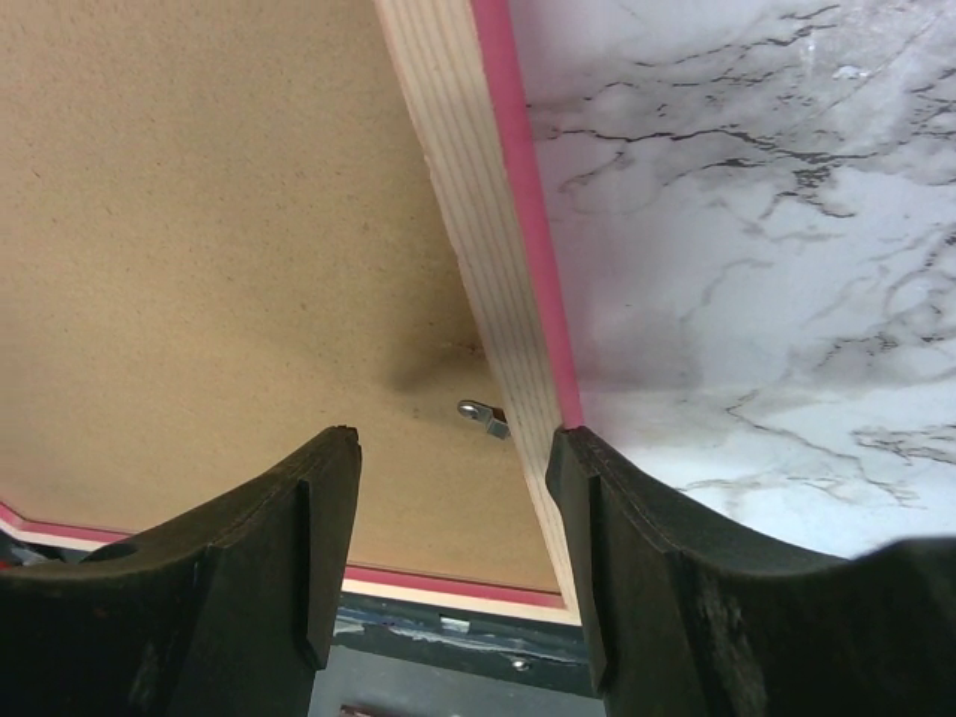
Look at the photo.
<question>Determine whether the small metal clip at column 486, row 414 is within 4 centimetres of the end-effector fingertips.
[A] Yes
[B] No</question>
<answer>A</answer>
